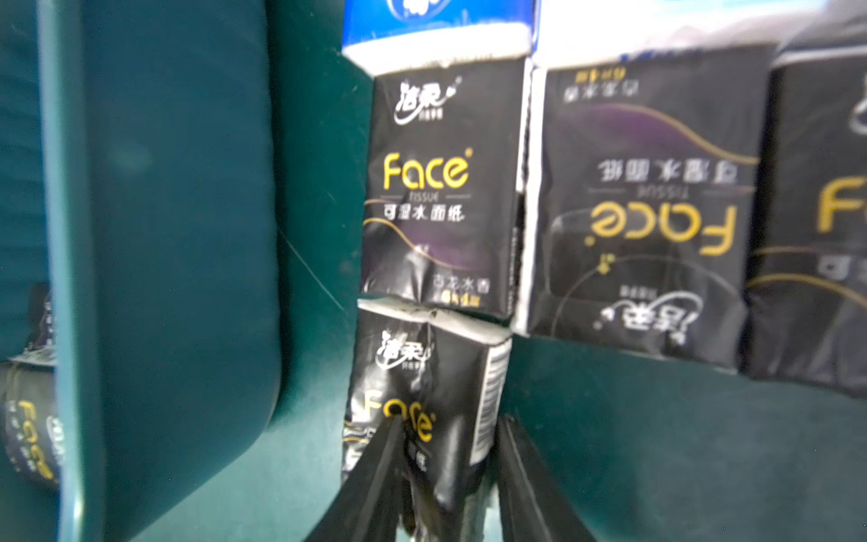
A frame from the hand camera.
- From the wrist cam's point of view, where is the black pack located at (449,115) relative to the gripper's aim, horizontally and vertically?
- 0.3 centimetres right, 8.5 centimetres up.
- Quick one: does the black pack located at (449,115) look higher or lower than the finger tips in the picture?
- Higher.
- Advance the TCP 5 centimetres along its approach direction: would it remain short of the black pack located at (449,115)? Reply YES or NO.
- NO.
